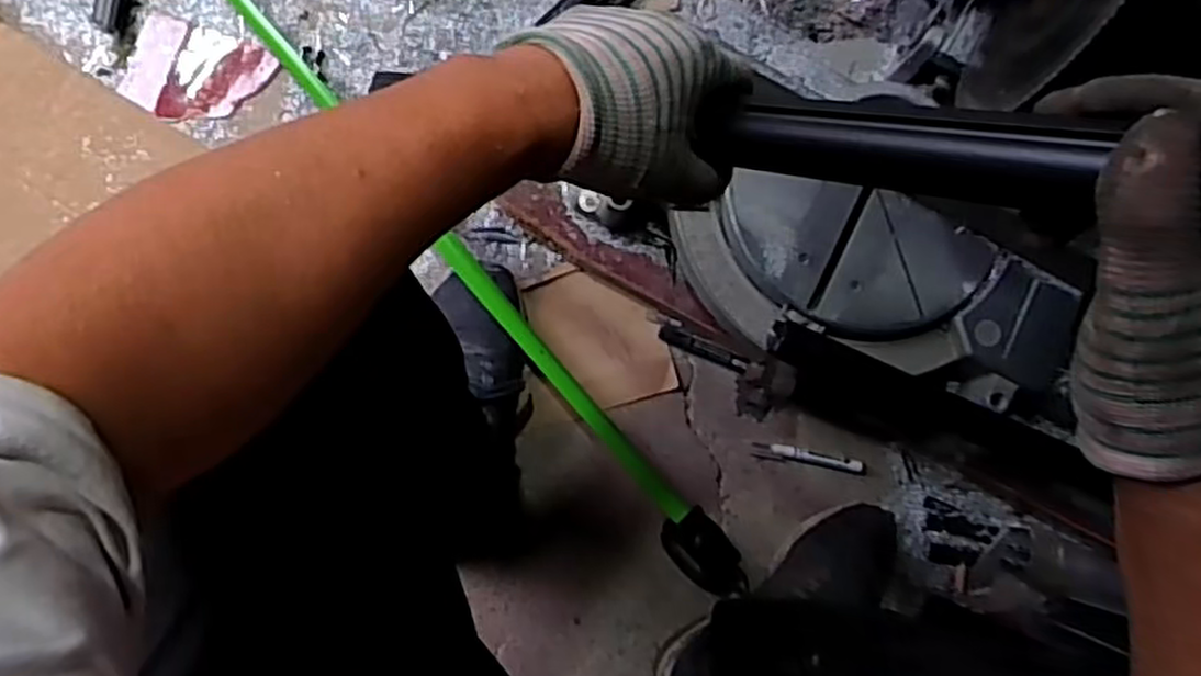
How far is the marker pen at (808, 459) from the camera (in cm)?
88.2
